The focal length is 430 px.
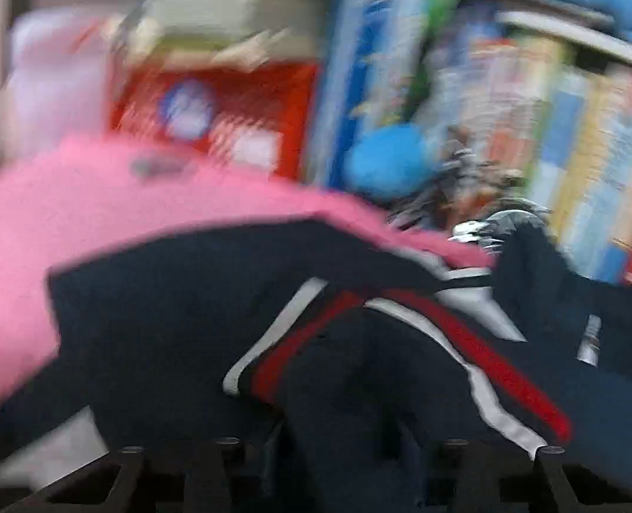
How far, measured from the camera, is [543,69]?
0.356m

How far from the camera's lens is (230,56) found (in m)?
0.389

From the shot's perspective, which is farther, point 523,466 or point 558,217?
point 558,217

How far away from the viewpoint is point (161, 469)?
0.259 ft

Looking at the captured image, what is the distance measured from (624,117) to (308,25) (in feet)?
1.028

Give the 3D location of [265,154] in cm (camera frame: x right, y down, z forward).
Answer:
(-5.6, -11.4, 49.1)

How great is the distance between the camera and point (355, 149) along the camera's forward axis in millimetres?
443

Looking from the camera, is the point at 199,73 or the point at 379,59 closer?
the point at 379,59

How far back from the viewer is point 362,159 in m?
0.426

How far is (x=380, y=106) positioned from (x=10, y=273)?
366 millimetres

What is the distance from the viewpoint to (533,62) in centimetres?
35.8

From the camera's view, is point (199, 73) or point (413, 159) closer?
point (413, 159)

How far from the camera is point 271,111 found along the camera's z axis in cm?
46.8

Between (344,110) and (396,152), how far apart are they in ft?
0.257

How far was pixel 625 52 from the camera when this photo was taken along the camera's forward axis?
0.303 meters

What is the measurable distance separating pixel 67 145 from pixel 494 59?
554 mm

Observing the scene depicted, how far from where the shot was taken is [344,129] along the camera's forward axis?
445 millimetres

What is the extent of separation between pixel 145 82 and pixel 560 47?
1.645 ft

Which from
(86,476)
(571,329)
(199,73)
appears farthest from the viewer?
(199,73)

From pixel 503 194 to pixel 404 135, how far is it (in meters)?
0.112

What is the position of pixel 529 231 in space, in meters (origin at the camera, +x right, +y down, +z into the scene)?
(0.171, -0.024, 0.335)

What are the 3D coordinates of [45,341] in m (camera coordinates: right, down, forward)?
(-0.175, 0.049, 0.249)

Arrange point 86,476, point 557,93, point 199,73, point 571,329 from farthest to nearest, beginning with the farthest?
point 199,73
point 557,93
point 571,329
point 86,476
